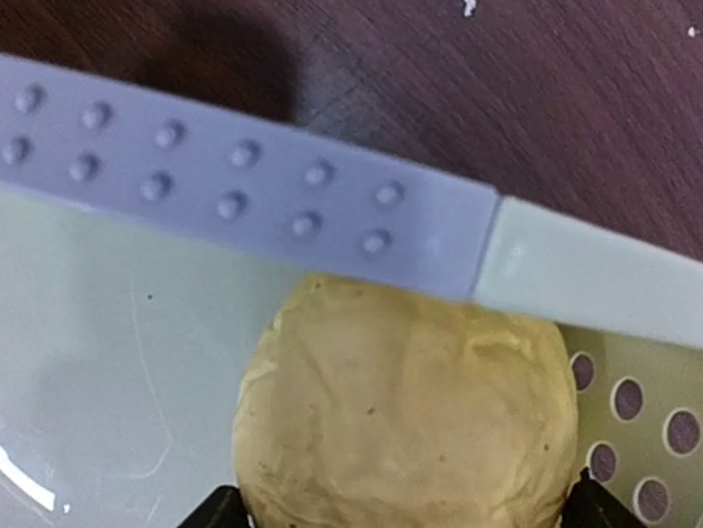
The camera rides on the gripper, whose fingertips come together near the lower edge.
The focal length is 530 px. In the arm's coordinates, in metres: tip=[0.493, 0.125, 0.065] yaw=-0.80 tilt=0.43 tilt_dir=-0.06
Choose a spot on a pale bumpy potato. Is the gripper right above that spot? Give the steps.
Pale bumpy potato: at (409, 445)
Spot straight below the gripper: (409, 514)
Error right in the image ≈ -0.005 m
Error up in the image ≈ 0.025 m
Image right, in the arm's axes = (cos(yaw), sin(yaw)) = (cos(-0.80), sin(-0.80)) = (0.697, -0.717)
Image up, in the arm's axes = (-sin(yaw), cos(yaw)) = (0.717, 0.697)
Move = error right × image right + error up × image up = -0.005 × (0.697, -0.717) + 0.025 × (0.717, 0.697) = (0.014, 0.021) m
Target = tip + move = (0.493, 0.125) + (0.014, 0.021) = (0.507, 0.146) m
Length of the move = √(0.014² + 0.021²) = 0.025 m
Lined up (within 0.02 m)? 0.025 ≥ 0.02, so no
